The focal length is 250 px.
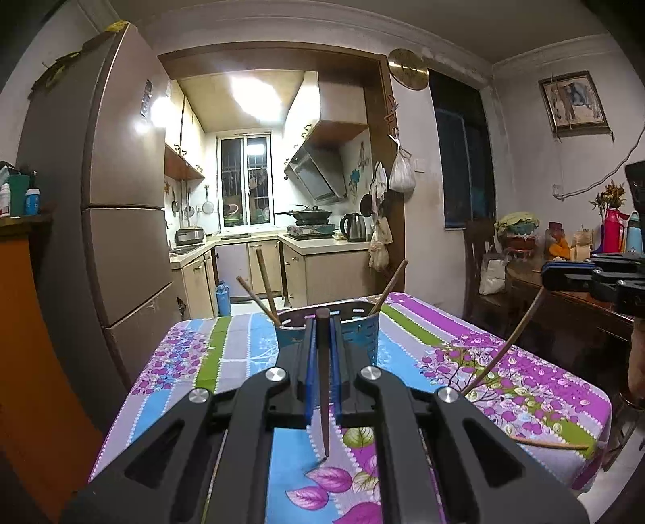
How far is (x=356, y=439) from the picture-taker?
256 millimetres

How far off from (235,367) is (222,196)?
319.2cm

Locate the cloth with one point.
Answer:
[537,455]

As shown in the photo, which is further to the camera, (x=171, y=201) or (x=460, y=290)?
(x=171, y=201)

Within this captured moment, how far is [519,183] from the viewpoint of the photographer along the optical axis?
1.616 meters

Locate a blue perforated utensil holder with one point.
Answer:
[356,336]

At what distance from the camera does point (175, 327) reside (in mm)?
617

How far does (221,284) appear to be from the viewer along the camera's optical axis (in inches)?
107.61

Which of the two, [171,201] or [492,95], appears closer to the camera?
[492,95]

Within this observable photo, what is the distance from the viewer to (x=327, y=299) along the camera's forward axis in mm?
1679

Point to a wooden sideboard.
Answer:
[564, 306]

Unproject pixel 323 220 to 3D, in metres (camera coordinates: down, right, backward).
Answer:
(-0.414, -0.004, -2.186)

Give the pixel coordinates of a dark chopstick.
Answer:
[324,395]

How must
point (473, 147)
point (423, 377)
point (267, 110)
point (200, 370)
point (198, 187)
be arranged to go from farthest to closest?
point (198, 187), point (267, 110), point (473, 147), point (200, 370), point (423, 377)

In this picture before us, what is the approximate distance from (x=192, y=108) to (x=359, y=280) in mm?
2430

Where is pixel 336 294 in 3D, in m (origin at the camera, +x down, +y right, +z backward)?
(0.189, 0.085, -1.691)

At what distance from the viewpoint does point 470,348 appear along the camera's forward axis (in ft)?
1.384

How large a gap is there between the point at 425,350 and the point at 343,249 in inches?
48.33

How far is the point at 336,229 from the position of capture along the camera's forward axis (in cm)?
218.7

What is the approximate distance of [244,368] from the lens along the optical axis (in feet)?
1.404

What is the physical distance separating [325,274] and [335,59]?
4.817 ft

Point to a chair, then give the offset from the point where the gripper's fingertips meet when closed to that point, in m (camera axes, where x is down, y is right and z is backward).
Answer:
(475, 273), offset (0.018, 1.128, -1.463)

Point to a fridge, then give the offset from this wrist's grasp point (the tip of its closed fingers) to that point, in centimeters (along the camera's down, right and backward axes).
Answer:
(121, 201), offset (-24.4, -65.2, -44.8)
